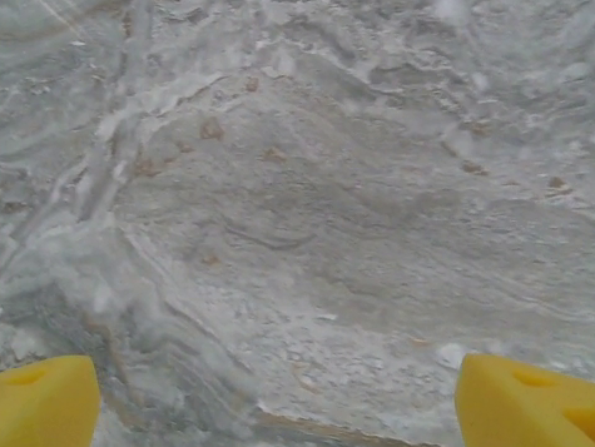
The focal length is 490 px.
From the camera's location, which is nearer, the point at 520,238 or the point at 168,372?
the point at 520,238

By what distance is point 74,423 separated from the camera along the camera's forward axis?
8.6cm

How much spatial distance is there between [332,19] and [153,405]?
0.223 meters

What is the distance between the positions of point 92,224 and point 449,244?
0.192 metres

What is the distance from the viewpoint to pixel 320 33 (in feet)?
0.892

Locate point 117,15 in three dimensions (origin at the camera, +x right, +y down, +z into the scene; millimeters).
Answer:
(-124, -143, 321)

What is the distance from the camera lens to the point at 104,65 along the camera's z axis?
31.0 cm

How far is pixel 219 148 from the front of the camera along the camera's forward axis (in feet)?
0.874

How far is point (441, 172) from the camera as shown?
23.1 centimetres

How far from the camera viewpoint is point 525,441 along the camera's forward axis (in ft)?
0.252

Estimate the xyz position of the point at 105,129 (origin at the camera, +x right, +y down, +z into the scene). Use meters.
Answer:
(-0.118, -0.058, 0.293)

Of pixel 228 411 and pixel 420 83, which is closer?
pixel 228 411

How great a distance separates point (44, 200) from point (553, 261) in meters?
0.273

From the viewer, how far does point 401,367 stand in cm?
21.1

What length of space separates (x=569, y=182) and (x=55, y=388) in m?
0.211

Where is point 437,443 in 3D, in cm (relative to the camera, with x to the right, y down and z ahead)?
(5.4, 8.6, 20.0)

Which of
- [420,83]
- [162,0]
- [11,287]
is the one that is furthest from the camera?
[162,0]

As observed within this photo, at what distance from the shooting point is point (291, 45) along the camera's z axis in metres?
0.275

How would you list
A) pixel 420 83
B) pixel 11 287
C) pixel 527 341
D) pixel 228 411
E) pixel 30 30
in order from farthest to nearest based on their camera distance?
1. pixel 30 30
2. pixel 11 287
3. pixel 420 83
4. pixel 228 411
5. pixel 527 341

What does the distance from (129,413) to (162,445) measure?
0.075 ft

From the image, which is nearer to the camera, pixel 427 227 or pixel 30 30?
pixel 427 227

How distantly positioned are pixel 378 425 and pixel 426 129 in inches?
5.28

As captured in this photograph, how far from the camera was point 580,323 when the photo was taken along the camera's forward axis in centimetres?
19.9
